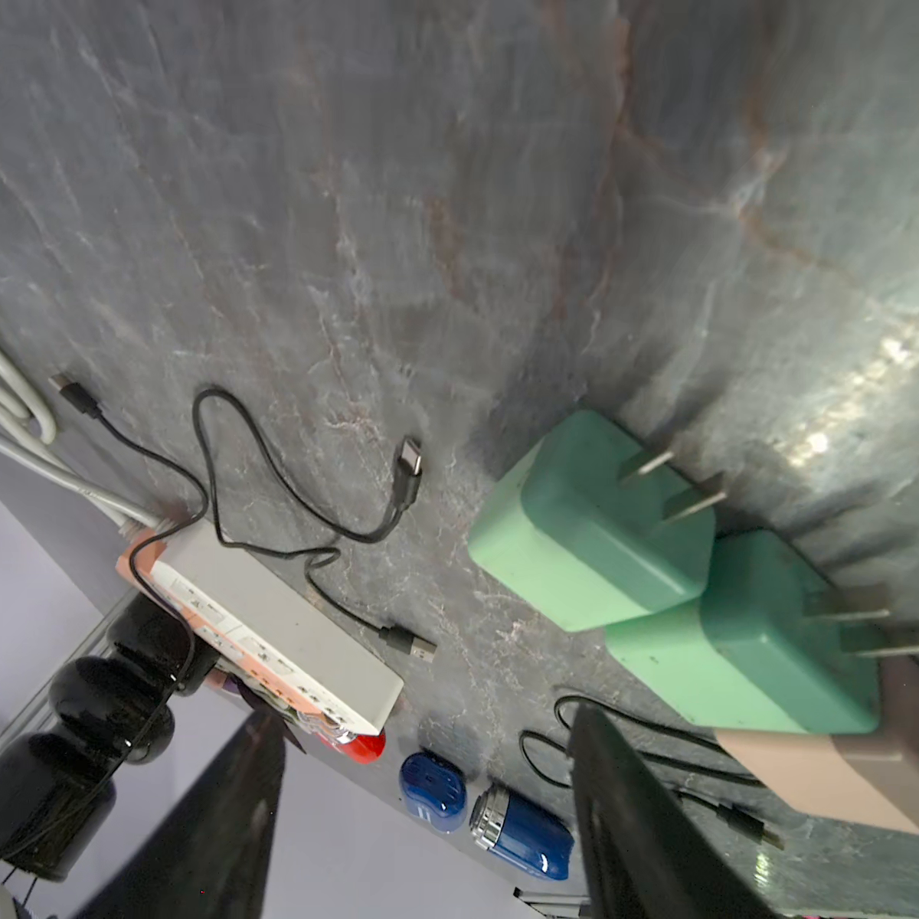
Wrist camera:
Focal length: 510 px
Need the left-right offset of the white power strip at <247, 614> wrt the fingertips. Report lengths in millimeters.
98 mm left
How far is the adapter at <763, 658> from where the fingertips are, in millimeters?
about 75 mm
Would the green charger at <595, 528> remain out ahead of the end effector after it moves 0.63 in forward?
yep
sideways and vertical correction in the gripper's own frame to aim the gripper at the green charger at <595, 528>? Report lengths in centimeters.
3.6 cm right, 2.5 cm up
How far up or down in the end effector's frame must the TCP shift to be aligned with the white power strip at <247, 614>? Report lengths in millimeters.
116 mm down
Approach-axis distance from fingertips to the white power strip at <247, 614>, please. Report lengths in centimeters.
about 15.2 cm
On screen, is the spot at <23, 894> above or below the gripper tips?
below
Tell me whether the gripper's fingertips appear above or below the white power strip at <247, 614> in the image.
below
